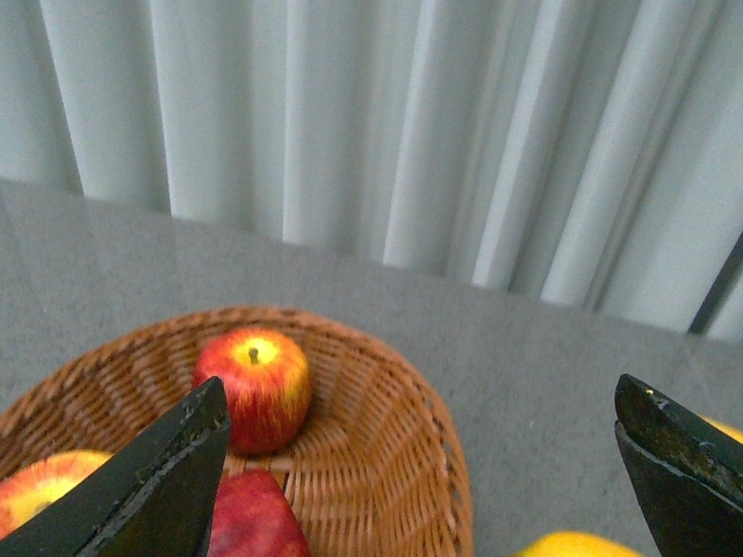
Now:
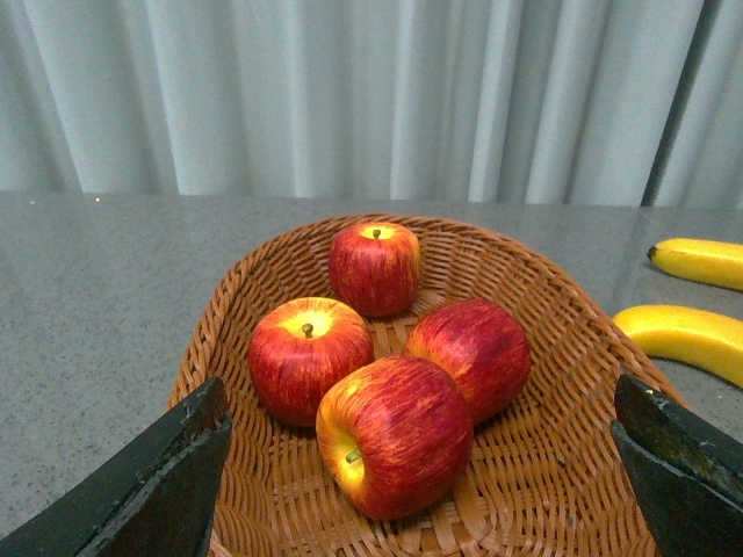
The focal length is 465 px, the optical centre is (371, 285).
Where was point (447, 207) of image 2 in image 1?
[440, 287]
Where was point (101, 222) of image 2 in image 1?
[73, 233]
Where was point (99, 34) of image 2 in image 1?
[112, 40]
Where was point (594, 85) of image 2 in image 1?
[651, 177]
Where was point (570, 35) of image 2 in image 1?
[622, 116]
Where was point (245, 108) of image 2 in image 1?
[248, 136]
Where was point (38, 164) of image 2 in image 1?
[52, 157]
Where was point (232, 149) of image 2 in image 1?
[229, 176]
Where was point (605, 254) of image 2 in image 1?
[600, 403]
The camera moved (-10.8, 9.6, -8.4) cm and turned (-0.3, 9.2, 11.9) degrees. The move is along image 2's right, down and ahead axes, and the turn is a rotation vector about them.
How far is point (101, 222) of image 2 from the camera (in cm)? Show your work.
Match in image 1: (73, 233)
Lens distortion: small
Without the rotation = (73, 233) rotated by (0.3, -9.2, -11.9) degrees = (-51, 303)
Shift in x = -51 - 101 = -152 px
Pixels from centre = -51 - 371 = -422 px
Depth = (focal length * move right - pixels from centre * move ahead) / shift = (465 * (-10.8) - (-422) * (-8.4)) / (-152) = (-5022 - 3544.8) / (-152) = -8566.8 / (-152) = 56.4 cm
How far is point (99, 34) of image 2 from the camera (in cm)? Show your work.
Match in image 1: (112, 40)
Lens distortion: small
Without the rotation = (112, 40) rotated by (0.3, -9.2, -11.9) degrees = (-51, 81)
Shift in x = -51 - 99 = -150 px
Pixels from centre = -51 - 371 = -422 px
Depth = (focal length * move right - pixels from centre * move ahead) / shift = (465 * (-10.8) - (-422) * (-8.4)) / (-150) = (-5022 - 3544.8) / (-150) = -8566.8 / (-150) = 57.1 cm
